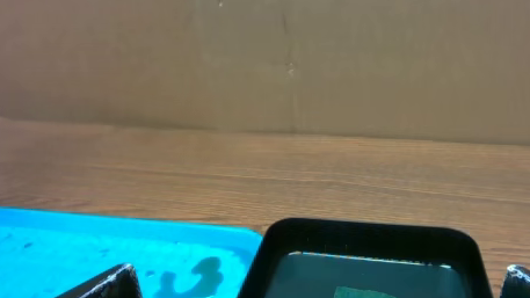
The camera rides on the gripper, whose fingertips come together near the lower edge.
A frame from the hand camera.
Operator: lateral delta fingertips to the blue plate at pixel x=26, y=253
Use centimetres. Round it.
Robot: Just about 31 centimetres left.
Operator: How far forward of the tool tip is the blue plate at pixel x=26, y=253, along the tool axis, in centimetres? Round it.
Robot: It's 23 centimetres.
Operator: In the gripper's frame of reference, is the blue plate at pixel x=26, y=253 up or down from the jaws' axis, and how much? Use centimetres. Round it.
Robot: The gripper should go 19 centimetres down.
